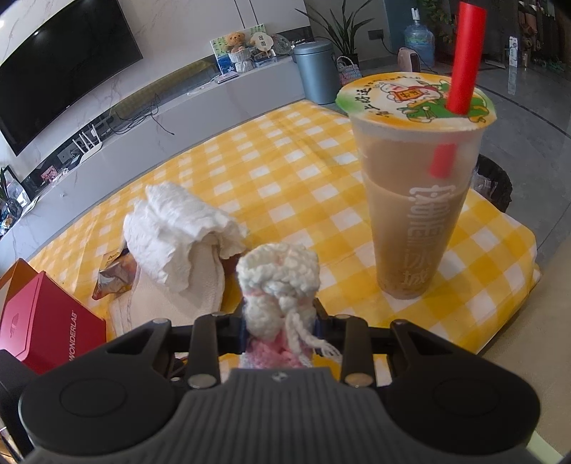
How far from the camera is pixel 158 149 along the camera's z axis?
1.396m

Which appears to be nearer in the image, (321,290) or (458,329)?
(458,329)

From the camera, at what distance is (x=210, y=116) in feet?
4.568

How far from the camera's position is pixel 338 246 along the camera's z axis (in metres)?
0.260

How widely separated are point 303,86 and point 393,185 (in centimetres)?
157.0

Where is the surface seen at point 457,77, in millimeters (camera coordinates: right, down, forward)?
(72, -66, 77)

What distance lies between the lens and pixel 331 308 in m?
0.221

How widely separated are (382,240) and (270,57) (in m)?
1.658

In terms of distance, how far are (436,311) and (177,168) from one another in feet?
1.565

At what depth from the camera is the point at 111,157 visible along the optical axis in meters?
1.299

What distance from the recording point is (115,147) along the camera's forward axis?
50.11 inches

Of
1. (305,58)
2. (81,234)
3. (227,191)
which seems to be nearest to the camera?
(227,191)

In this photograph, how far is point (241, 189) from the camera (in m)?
0.366

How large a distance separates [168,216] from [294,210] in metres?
0.145

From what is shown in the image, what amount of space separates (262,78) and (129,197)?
1.242 metres

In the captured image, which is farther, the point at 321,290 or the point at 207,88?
the point at 207,88

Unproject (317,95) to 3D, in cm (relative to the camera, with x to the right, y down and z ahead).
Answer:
(20.6, -82.7, 137.1)

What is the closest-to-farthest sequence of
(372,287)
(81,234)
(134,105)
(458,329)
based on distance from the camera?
1. (458,329)
2. (372,287)
3. (81,234)
4. (134,105)

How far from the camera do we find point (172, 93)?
141.6 cm

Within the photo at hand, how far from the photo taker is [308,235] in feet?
0.919

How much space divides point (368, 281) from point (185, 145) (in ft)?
4.940

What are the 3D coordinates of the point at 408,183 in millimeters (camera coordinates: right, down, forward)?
(58, -26, 112)

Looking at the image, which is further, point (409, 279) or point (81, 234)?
point (81, 234)
